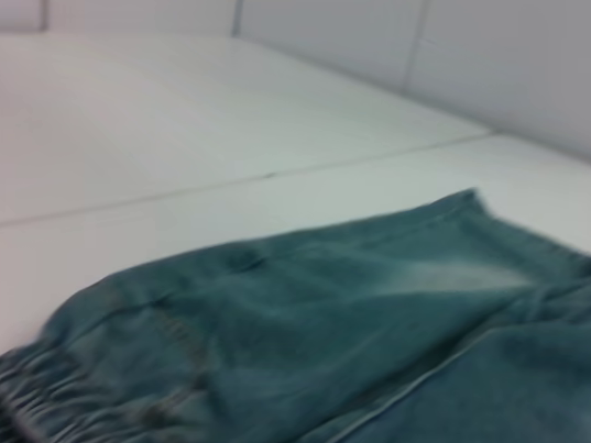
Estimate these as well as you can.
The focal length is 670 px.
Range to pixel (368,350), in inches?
around 15.2in
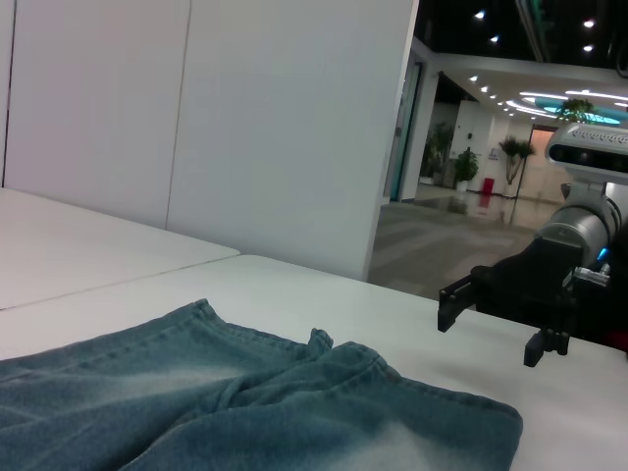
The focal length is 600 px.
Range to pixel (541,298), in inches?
around 21.1in
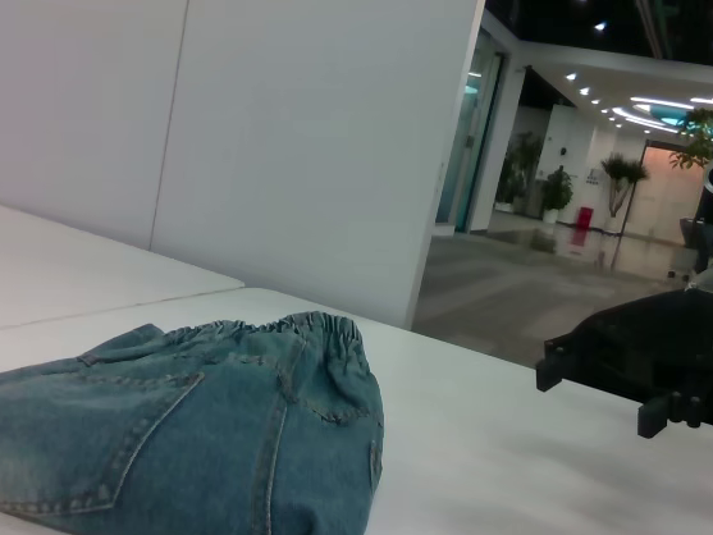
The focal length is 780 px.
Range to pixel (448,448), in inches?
around 22.9in
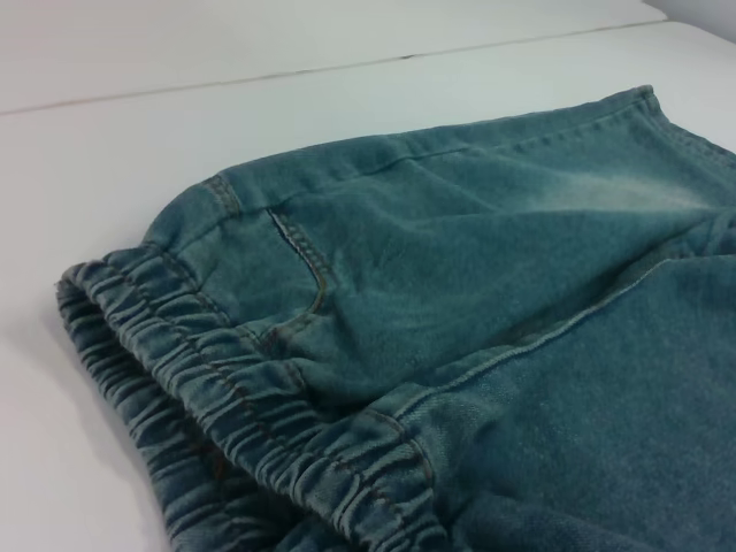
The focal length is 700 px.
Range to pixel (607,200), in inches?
around 18.0in
